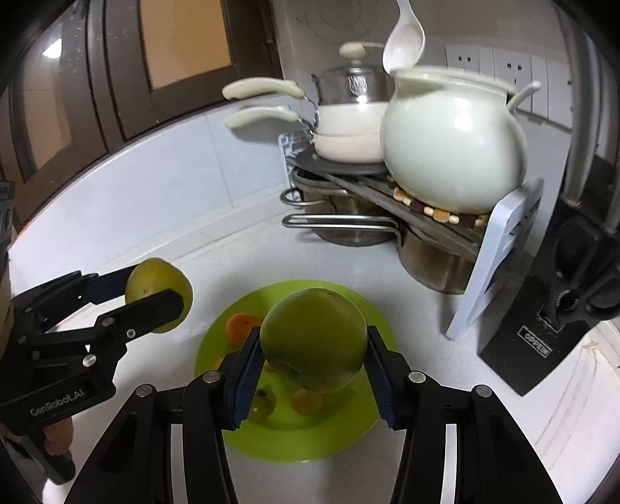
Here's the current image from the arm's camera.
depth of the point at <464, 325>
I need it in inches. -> Approximately 7.7 inches.
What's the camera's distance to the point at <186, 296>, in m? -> Approximately 0.131 meters.
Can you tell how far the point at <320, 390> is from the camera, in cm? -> Approximately 9.3 centimeters.
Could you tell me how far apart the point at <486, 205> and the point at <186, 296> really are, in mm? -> Approximately 238 millimeters.
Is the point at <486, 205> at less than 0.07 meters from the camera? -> No.
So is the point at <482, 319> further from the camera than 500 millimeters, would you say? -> No.
